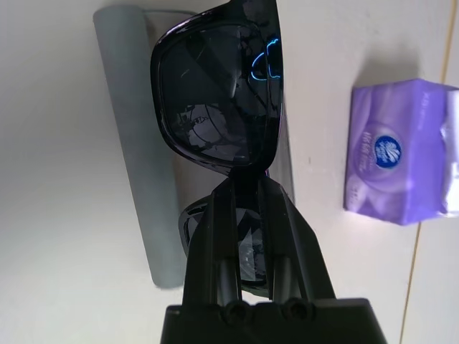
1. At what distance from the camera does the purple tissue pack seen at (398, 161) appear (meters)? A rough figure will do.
0.22m.
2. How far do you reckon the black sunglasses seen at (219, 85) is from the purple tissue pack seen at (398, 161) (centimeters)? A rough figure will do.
18cm.
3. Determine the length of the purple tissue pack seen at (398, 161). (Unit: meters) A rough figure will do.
0.11m.
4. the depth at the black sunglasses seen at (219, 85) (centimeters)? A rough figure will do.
11cm.
